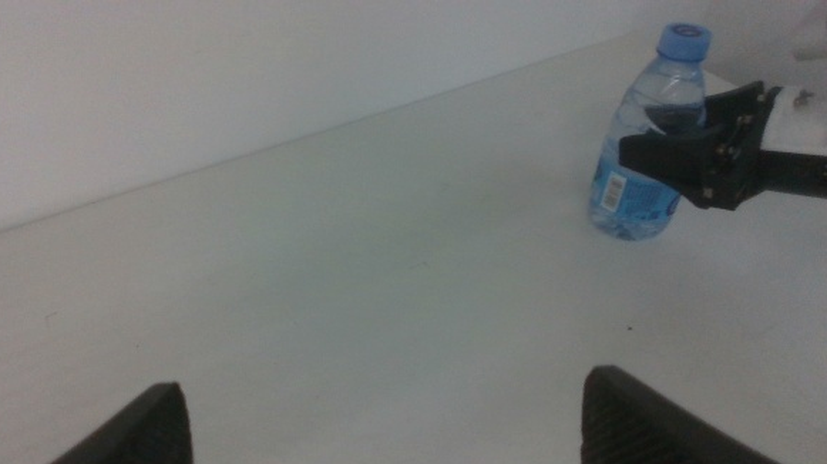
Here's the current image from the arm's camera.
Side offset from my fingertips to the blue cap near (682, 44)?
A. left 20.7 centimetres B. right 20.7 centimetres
B

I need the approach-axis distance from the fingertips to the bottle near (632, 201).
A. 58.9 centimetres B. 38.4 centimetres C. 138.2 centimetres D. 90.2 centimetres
B

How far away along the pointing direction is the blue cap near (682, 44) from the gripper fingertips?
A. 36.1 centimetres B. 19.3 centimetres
A

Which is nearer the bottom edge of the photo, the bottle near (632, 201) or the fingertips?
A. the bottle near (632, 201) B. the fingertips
B

